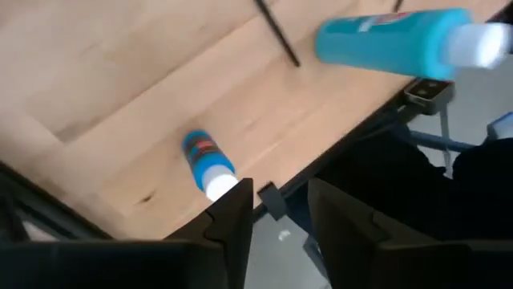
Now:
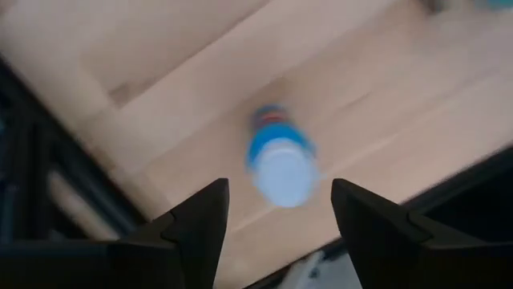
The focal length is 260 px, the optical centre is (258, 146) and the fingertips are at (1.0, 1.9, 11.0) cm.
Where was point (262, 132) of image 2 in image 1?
[205, 158]
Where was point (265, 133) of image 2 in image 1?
[206, 161]
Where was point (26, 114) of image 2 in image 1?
out of view
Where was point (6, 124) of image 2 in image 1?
out of view
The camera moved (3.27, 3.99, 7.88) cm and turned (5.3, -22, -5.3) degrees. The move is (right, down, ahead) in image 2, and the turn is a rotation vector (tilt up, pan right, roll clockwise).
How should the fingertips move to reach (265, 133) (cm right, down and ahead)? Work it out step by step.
In image 1: (206, 161)
Lens distortion: small
Without the rotation = (206, 161) rotated by (-5.3, 22, 5.3) degrees = (305, 185)
Disparity in y = 185 - 133 = 52 px
Pixels from centre = 185 - 146 = 39 px
Depth = (focal length * move down - pixels from centre * move ahead) / disparity = (260 * 3.99 - 39 * 7.88) / 52 = (1037.4 - 307.32) / 52 = 730.08 / 52 = 14.0 cm
Right of the camera = (x - centre x) * depth / focal length = (265 - 258) * 14.0 / 260 = 0.4 cm
Down from the camera = (y - centre y) * depth / focal length = (133 - 146) * 14.0 / 260 = -0.7 cm
From the fingertips = (right, down, depth) - fingertips = (0.4, -0.7, 14.0) - (1.0, 1.9, 11.0) = (-0.6, -2.6, 3.0) cm
If I closed now, would that point be between the fingertips? no
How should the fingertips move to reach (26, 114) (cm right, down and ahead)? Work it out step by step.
In image 1: out of view, so can't triangulate
Estimated depth ≈ 17.5 cm
Right of the camera ≈ -15.8 cm
Down from the camera ≈ -2.2 cm
From the fingertips = (right, down, depth) - fingertips = (-15.8, -2.2, 17.5) - (1.0, 1.9, 11.0) = (-16.8, -4.1, 6.5) cm
If I closed now, would that point be between the fingertips? no
